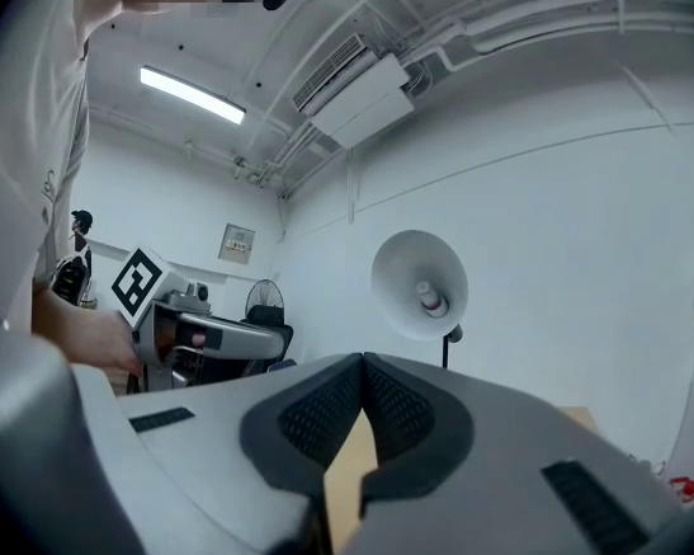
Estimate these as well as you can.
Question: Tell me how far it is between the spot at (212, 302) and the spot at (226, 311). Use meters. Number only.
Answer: 0.23

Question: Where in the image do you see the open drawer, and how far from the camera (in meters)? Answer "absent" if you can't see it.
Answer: absent

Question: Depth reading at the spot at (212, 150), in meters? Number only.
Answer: 2.10

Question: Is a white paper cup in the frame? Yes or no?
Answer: no

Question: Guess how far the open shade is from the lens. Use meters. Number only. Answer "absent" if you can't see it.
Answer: 0.28

